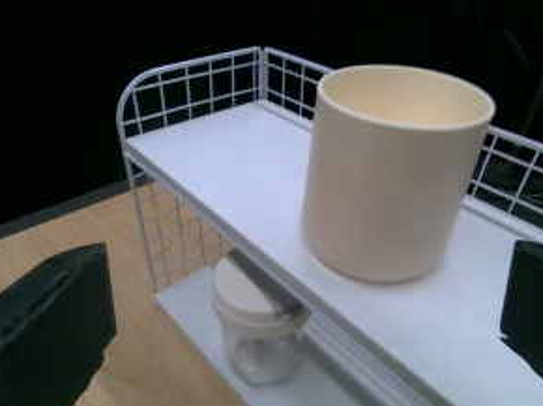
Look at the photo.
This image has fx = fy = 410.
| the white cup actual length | 4.6 inches |
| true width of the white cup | 2.9 inches |
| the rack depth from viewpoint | 6.9 inches |
